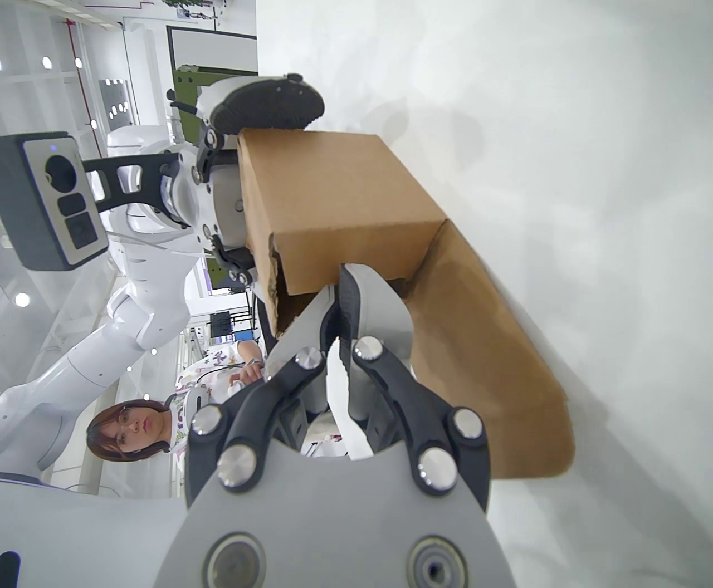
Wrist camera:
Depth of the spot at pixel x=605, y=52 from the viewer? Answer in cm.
6.1
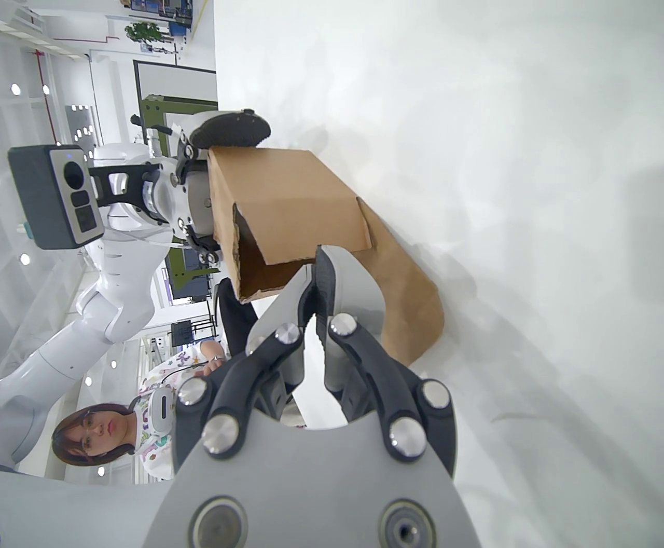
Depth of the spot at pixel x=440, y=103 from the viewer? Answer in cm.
10.6
